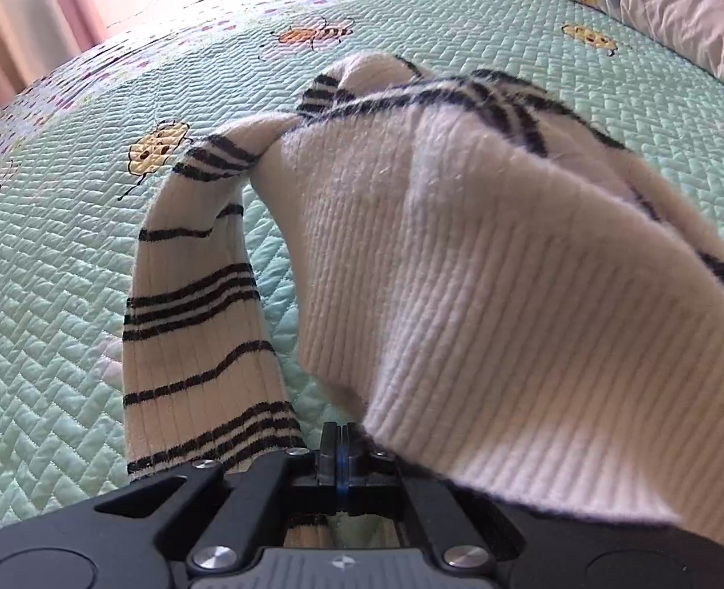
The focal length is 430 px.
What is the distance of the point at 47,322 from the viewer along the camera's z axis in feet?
0.872

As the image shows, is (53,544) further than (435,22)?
No

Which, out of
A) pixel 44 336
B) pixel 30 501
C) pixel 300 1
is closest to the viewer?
pixel 30 501

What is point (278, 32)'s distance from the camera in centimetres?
59.4

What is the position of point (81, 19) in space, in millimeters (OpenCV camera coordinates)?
(-1357, -1422, 1446)

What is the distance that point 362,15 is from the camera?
1.938ft

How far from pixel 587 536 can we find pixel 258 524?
0.197 feet

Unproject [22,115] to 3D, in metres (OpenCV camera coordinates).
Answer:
(-0.868, -0.496, 0.775)

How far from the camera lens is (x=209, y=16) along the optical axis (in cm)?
84.7

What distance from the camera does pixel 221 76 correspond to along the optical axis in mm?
498

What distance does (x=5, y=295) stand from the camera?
0.300 meters

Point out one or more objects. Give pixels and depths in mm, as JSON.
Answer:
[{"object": "green quilted bedspread", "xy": [23, 257], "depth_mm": 329}]

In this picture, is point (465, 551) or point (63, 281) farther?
point (63, 281)

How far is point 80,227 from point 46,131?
462 mm

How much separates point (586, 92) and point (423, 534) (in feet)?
1.448

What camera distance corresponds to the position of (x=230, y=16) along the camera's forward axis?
0.785 metres

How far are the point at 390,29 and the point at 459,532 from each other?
2.050 feet

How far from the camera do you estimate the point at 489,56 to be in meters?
0.424
